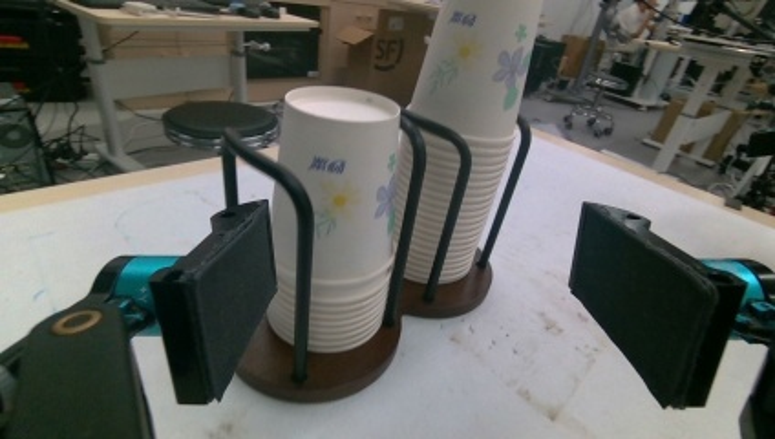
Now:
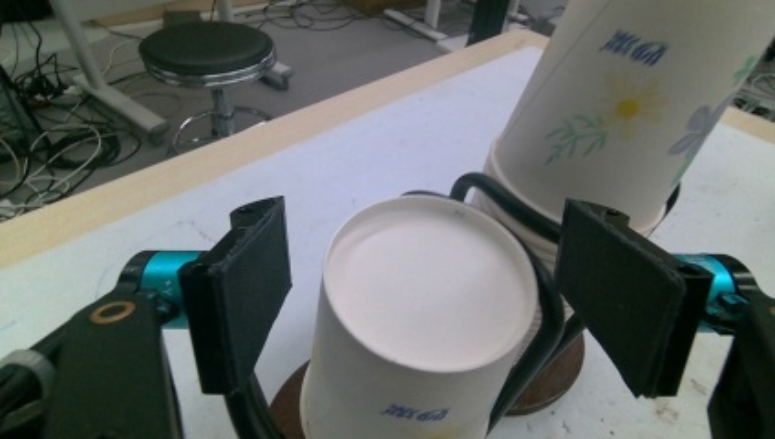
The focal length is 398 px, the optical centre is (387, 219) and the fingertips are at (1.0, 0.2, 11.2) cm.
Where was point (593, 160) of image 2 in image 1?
[453, 86]
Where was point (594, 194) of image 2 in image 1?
[458, 109]
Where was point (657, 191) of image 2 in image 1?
[494, 106]
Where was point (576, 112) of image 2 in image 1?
[441, 58]
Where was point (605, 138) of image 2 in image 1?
[457, 71]
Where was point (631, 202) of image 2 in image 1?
[482, 115]
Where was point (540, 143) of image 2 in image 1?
[427, 82]
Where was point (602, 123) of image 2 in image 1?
[453, 62]
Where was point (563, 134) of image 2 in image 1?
[437, 73]
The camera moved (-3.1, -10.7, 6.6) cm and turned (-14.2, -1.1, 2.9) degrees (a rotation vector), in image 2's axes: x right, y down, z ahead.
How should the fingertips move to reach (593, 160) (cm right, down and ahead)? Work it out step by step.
In image 1: (453, 86)
Lens distortion: small
Corrected for the turn = (453, 86) rotated by (14.2, 1.1, -2.9) degrees = (459, -41)
Parallax in y = -41 − 160 = -201 px
Pixels from centre = -41 − 219 = -260 px
Depth = (focal length × move down − pixels from centre × move ahead) ÷ parallax = (398 × (-10.7) − (-260) × 6.6) ÷ (-201) = (-4258.6 − (-1716)) ÷ (-201) = -2542.6 ÷ (-201) = 12.6 cm
Right of the camera = (x − centre x) × depth ÷ focal length = (593 − 387) × 12.6 ÷ 398 = 6.5 cm
Down from the camera = (y − centre y) × depth ÷ focal length = (160 − 219) × 12.6 ÷ 398 = -1.9 cm
Offset = (right, down, depth) − fingertips = (6.5, -1.9, 12.6) − (1.0, 0.2, 11.2) = (5.5, -2.1, 1.4) cm
Between the fingers? no
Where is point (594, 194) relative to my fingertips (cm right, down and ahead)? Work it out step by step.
In image 1: (458, 109)
Lens distortion: small
Corrected for the turn = (458, 109) rotated by (14.2, 1.1, -2.9) degrees = (465, -12)
Parallax in y = -12 − 194 = -206 px
Pixels from centre = -12 − 219 = -231 px
Depth = (focal length × move down − pixels from centre × move ahead) ÷ parallax = (398 × (-10.7) − (-231) × 6.6) ÷ (-206) = (-4258.6 − (-1524.6)) ÷ (-206) = -2734 ÷ (-206) = 13.3 cm
Right of the camera = (x − centre x) × depth ÷ focal length = (594 − 387) × 13.3 ÷ 398 = 6.9 cm
Down from the camera = (y − centre y) × depth ÷ focal length = (194 − 219) × 13.3 ÷ 398 = -0.8 cm
Offset = (right, down, depth) − fingertips = (6.9, -0.8, 13.3) − (1.0, 0.2, 11.2) = (5.9, -1.0, 2.1) cm
Between the fingers? no
